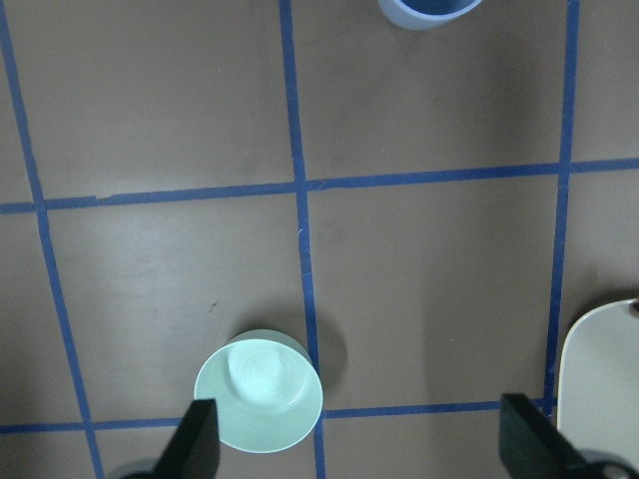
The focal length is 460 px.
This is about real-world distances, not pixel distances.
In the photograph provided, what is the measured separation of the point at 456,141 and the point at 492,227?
0.282 ft

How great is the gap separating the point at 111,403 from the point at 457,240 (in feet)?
1.265

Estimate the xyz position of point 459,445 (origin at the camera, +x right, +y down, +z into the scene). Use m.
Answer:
(0.145, 0.214, 0.485)

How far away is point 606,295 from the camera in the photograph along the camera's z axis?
43.9cm

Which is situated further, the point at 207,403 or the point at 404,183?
the point at 404,183

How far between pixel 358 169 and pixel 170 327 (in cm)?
24.0

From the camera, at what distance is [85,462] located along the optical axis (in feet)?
1.633

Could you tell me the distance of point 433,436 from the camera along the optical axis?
0.482 metres

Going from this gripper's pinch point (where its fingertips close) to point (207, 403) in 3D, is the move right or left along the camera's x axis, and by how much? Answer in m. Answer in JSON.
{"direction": "left", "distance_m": 0.047}

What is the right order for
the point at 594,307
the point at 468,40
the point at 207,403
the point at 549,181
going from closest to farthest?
the point at 207,403 → the point at 468,40 → the point at 549,181 → the point at 594,307

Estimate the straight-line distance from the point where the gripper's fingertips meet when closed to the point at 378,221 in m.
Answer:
0.279

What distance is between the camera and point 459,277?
0.438 metres

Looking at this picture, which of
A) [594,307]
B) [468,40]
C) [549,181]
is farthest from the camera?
[594,307]

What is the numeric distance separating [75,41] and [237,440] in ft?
1.265

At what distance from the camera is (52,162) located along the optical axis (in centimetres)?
41.9

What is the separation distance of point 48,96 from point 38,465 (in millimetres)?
389

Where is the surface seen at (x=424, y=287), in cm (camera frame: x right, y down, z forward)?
(9.9, 4.5, 44.1)

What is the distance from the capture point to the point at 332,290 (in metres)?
0.444

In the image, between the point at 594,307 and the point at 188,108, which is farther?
the point at 594,307

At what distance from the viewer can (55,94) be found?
404 millimetres

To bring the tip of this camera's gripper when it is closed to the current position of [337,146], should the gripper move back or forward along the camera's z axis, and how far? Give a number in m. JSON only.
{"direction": "forward", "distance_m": 0.249}

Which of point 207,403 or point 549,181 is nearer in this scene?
point 207,403

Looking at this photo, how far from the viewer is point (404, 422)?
0.479 meters

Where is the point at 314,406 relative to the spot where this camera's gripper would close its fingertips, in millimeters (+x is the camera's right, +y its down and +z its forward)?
(-19, 98, 276)

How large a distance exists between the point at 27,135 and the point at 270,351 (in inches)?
11.75

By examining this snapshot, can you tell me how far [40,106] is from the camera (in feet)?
1.335

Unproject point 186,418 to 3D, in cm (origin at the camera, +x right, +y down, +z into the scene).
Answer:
(-3.8, 5.1, 13.2)
